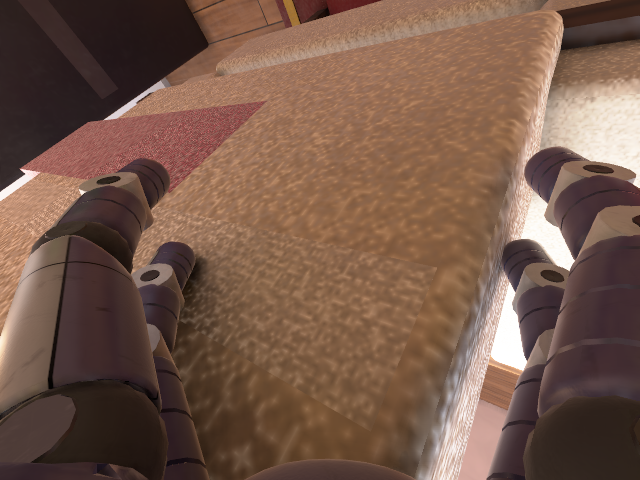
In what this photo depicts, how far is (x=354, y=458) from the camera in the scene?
11.6 cm

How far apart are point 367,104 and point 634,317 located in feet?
0.919

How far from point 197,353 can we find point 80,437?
13.2cm

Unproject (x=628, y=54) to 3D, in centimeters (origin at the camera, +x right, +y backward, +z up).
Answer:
(27.3, -27.8, 16.4)

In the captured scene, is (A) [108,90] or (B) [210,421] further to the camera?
(A) [108,90]

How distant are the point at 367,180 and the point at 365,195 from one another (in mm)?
16

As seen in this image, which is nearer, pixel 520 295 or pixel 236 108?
pixel 520 295

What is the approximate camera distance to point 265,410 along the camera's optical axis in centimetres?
13.9

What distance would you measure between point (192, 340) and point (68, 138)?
30.96 inches

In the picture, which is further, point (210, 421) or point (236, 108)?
point (236, 108)

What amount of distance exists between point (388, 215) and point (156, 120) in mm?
516

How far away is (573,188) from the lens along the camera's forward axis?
0.131 m

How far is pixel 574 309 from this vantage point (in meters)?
0.076

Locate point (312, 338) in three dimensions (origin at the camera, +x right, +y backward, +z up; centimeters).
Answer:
(-0.4, -15.5, -4.9)

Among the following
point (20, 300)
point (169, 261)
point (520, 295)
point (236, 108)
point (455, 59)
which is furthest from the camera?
point (236, 108)

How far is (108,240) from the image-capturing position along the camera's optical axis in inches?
4.40

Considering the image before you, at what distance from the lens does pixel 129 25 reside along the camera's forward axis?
4.076 feet

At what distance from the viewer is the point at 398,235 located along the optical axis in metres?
0.179

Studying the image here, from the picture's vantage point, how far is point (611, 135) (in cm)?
28.5

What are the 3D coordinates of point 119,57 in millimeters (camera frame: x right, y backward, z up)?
(-787, -1234, 716)

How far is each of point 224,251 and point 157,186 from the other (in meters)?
0.067

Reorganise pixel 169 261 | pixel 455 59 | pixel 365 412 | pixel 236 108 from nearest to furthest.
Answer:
pixel 365 412 < pixel 169 261 < pixel 455 59 < pixel 236 108

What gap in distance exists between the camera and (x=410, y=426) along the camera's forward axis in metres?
0.120
